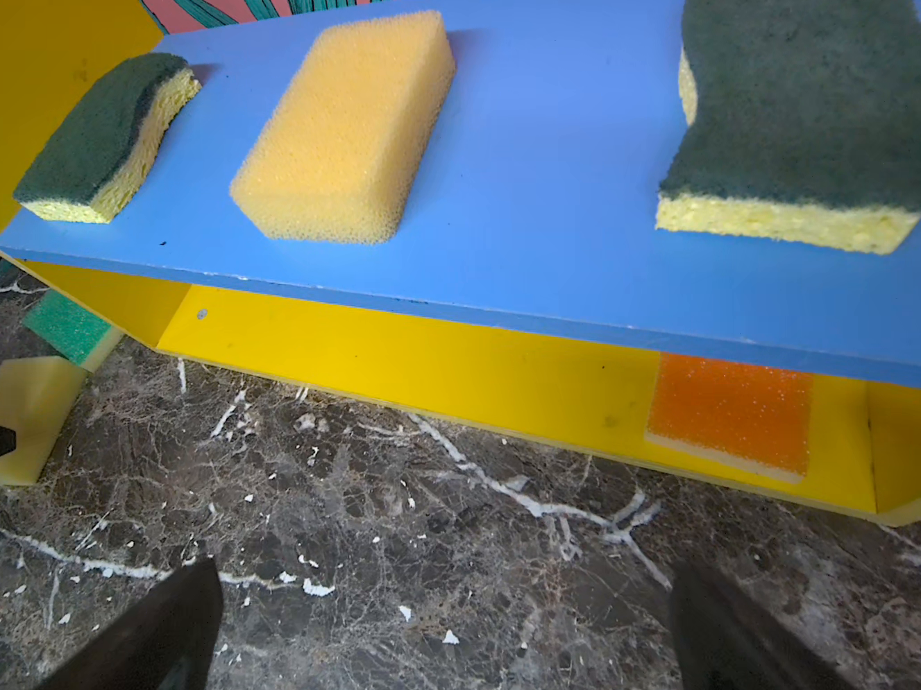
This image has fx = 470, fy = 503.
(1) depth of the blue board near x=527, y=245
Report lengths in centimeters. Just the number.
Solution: 17.3
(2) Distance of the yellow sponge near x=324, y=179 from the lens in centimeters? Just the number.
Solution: 18.3
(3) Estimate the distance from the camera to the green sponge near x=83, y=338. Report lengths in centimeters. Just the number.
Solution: 42.7
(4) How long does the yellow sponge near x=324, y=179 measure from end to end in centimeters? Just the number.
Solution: 11.1
